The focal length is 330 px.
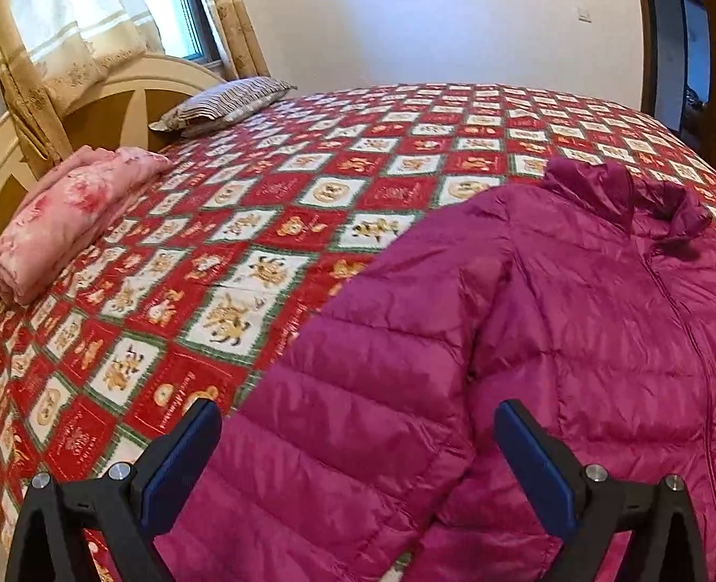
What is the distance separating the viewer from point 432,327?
0.636ft

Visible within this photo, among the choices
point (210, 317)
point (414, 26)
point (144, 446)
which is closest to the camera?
point (144, 446)

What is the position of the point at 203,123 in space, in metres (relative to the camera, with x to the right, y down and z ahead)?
(-0.592, -0.654, 1.047)

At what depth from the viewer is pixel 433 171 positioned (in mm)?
456

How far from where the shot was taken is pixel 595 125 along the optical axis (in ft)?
1.94

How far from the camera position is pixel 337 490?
0.16 m

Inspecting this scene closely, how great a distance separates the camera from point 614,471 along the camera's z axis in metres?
0.11

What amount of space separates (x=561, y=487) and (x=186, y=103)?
150.3 centimetres

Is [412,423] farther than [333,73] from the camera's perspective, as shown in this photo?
No

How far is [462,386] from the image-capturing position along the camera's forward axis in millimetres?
173

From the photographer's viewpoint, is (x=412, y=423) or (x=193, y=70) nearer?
(x=412, y=423)

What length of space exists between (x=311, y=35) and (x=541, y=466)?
2.45 m

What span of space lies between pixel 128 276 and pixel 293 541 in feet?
1.41

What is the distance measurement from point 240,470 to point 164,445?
0.12m

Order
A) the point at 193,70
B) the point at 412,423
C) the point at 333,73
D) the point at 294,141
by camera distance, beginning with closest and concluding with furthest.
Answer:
the point at 412,423
the point at 294,141
the point at 193,70
the point at 333,73

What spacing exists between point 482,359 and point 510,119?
68.3 cm

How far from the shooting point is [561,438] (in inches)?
5.11

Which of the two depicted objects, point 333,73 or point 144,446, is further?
point 333,73

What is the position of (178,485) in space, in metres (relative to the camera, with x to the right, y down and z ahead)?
(-0.051, 0.054, 0.070)

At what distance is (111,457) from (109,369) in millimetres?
110

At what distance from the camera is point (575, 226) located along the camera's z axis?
0.26 metres

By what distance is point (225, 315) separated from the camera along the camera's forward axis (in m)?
0.30

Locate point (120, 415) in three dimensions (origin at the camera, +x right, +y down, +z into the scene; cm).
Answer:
(-21.1, 10.7, 22.0)
